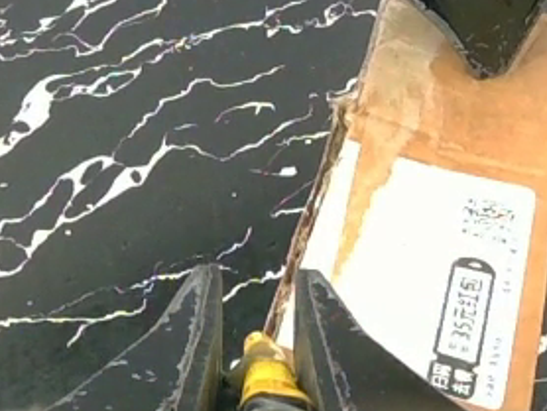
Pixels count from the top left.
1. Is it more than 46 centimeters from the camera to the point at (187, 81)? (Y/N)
N.
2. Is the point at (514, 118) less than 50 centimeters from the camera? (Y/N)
Y.
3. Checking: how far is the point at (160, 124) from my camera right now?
~35.0 centimeters.
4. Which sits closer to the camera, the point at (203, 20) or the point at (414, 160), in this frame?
The point at (414, 160).
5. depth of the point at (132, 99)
~35.8 centimeters.
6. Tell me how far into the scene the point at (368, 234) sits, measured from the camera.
~23.4 centimeters.
